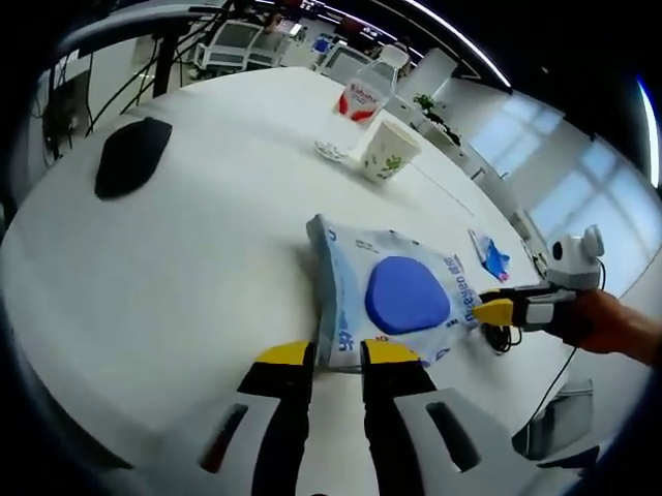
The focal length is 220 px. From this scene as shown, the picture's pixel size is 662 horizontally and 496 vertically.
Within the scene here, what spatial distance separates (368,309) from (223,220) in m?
0.126

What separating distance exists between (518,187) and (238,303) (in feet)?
11.253

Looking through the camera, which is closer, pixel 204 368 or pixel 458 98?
pixel 204 368

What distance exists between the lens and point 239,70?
1523mm

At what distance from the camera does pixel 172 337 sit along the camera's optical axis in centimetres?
8.5

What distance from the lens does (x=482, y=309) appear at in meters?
0.190

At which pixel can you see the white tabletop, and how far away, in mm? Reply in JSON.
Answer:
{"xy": [207, 258], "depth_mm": 123}

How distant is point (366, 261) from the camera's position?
7.19 inches

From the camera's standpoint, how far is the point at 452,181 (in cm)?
63.8

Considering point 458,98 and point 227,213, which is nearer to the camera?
point 227,213

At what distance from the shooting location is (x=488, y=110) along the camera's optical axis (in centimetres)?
306.4

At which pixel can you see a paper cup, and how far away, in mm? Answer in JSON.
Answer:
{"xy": [389, 151], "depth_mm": 255}

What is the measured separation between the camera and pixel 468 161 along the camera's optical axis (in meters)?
2.780

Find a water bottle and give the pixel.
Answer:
(369, 91)

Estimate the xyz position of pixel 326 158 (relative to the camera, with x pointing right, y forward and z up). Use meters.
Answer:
(-0.015, 0.275, 0.117)

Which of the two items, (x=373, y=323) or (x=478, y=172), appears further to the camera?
(x=478, y=172)

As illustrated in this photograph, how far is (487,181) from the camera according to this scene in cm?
141.4

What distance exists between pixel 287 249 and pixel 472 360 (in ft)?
0.775

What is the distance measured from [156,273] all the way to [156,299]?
17 millimetres

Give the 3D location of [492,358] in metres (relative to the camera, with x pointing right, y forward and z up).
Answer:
(0.214, 0.216, -0.155)
